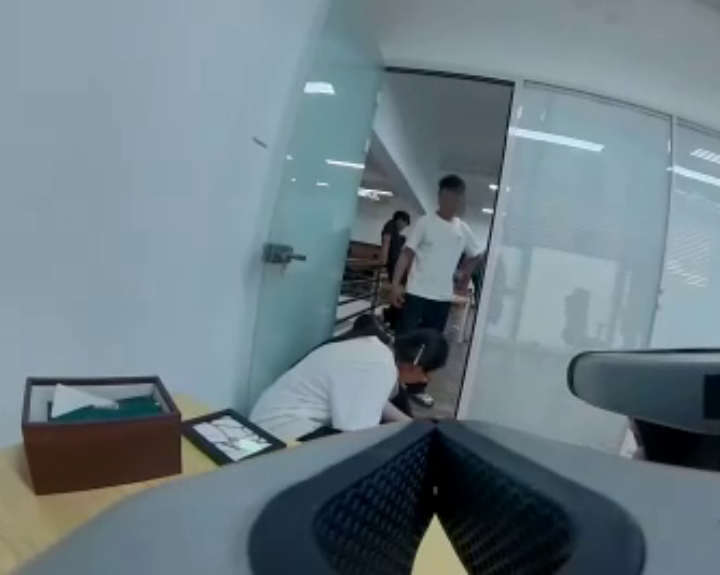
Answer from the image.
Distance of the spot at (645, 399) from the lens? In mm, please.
98 millimeters.

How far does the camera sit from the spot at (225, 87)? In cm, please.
92.6 centimeters.

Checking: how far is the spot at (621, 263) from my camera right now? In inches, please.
60.3 inches.

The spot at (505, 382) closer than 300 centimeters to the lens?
Yes.

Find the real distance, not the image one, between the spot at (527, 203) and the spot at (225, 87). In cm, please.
161.6 centimeters.

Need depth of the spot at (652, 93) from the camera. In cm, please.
134.8 centimeters.

